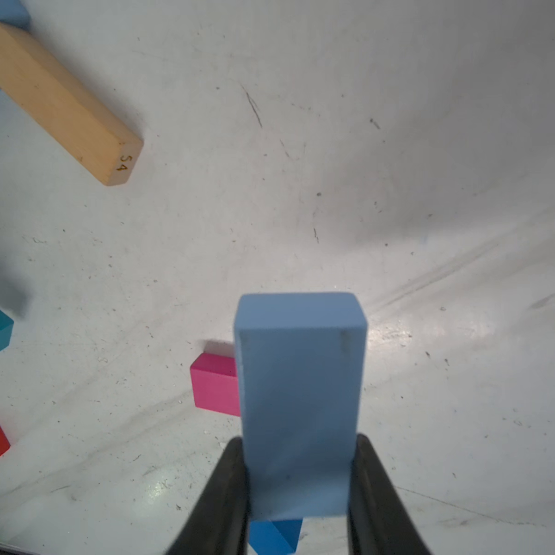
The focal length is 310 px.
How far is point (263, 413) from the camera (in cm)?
7.4
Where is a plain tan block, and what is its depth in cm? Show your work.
Position in the image: (24, 70)
Endpoints: (39, 124), (79, 81)
Span in pixels = √((79 − 39)² + (124 − 81)²) = 59 px
Actual span ≈ 2.7 cm
Depth = focal length × actual span / span in pixels = 310 × 2.7 / 59 = 14.2 cm
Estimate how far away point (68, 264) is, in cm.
19.4
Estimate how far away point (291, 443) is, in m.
0.078
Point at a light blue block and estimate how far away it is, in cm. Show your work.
Position in the image: (299, 332)
Endpoints: (240, 408), (358, 405)
Span in pixels = √((358 − 240)² + (408 − 405)²) = 118 px
Actual span ≈ 2.8 cm
Depth = focal length × actual span / span in pixels = 310 × 2.8 / 118 = 7.4 cm
